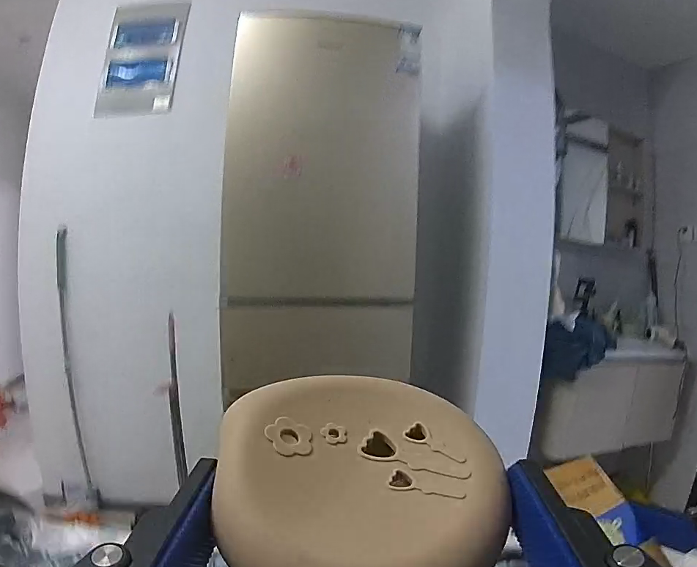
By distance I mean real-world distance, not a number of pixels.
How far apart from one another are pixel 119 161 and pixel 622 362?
202.1cm

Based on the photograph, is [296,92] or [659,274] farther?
[659,274]

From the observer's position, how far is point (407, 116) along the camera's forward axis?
1.19 meters

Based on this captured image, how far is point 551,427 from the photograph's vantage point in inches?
57.36

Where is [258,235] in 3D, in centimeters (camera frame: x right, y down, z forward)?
(-23.0, -12.7, 114.1)

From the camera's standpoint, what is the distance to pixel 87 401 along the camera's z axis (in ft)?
5.02

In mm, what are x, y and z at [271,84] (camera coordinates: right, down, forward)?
(-207, -537, 1117)

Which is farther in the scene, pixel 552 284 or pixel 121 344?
pixel 121 344

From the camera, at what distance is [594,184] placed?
5.991 feet

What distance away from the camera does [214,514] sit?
90 millimetres

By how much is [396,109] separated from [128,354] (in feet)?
4.17

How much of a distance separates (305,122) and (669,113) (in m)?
1.93

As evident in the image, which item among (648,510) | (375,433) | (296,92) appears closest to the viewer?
(375,433)

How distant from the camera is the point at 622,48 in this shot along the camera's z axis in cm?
179.0

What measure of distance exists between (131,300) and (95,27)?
1.18 m

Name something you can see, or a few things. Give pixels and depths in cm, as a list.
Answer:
- fridge [321,195]: 116.4 cm

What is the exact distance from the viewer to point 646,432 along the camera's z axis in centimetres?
151.8

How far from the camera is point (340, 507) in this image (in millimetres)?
90
